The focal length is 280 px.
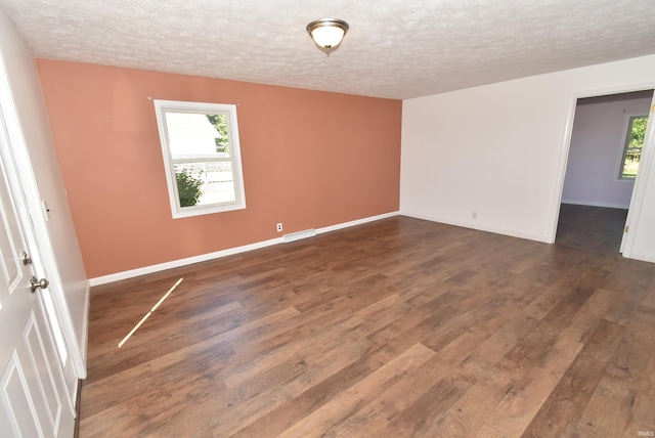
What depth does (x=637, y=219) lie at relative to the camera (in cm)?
354

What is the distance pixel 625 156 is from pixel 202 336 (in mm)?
8760

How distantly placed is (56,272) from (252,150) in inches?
108

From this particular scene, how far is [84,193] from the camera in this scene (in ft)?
10.2

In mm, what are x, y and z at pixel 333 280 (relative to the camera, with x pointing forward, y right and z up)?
(3271, 65, -712)

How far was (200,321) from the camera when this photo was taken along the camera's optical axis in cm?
255

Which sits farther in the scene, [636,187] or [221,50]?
[636,187]

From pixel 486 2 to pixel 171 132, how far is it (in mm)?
3452

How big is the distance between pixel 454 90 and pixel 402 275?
3.55 metres

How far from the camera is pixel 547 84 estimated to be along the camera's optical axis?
3.98 metres

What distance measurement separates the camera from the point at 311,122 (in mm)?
4629

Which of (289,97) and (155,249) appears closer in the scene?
(155,249)

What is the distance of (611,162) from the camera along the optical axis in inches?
250

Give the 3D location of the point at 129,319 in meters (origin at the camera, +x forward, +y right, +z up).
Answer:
(2.60, -1.81, -0.92)

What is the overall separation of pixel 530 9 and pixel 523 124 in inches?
105

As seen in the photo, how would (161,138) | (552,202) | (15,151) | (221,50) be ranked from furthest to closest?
(552,202) > (161,138) > (221,50) > (15,151)

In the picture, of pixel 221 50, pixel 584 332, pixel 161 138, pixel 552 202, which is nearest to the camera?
pixel 584 332

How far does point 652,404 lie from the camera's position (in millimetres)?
1624

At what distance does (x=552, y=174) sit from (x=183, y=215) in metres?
5.18

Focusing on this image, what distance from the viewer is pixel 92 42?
95.9 inches

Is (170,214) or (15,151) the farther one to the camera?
(170,214)

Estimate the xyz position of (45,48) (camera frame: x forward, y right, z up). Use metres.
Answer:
(2.51, -2.49, 1.50)

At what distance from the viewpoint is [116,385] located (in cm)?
187
